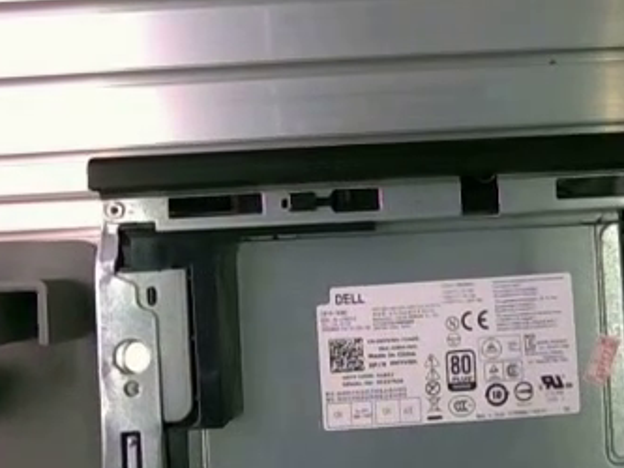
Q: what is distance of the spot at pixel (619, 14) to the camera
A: 37.9 centimeters.
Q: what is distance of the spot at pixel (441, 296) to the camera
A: 22.0 centimeters.
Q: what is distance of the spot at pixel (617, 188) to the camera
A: 21.0 centimeters.
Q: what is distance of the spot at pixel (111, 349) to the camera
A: 21.1 centimeters.
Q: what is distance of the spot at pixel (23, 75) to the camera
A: 39.2 centimeters.
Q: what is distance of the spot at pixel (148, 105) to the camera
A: 38.8 centimeters.
